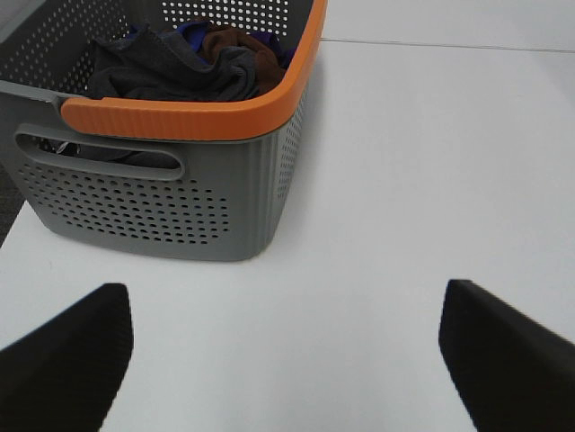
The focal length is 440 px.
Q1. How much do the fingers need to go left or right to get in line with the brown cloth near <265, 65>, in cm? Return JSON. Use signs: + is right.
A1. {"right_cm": -1.7}

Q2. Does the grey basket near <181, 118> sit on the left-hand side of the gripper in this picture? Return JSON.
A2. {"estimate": true}

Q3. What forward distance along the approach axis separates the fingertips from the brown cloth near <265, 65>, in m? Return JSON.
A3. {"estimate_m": 0.404}

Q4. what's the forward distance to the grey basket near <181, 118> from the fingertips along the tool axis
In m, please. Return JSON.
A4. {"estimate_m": 0.169}

